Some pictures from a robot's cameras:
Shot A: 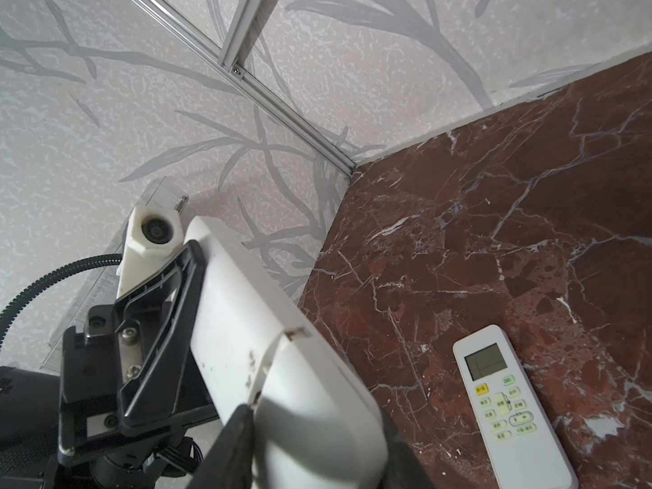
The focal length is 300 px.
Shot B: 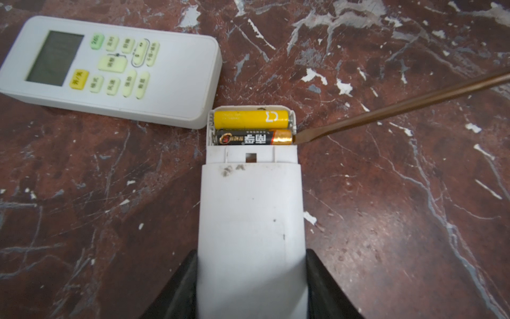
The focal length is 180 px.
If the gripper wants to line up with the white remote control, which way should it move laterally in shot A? right
